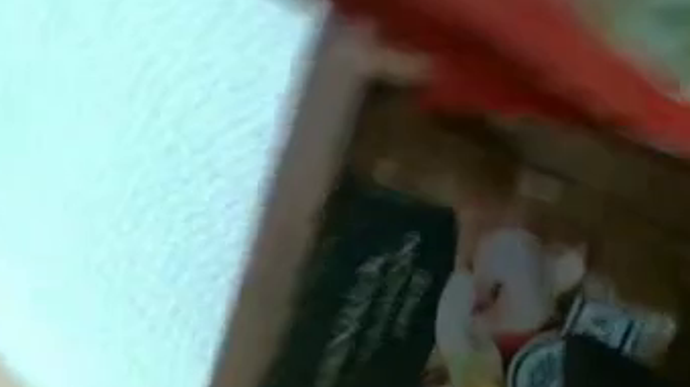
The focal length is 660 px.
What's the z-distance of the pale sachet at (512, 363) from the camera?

That's 9.5 cm.

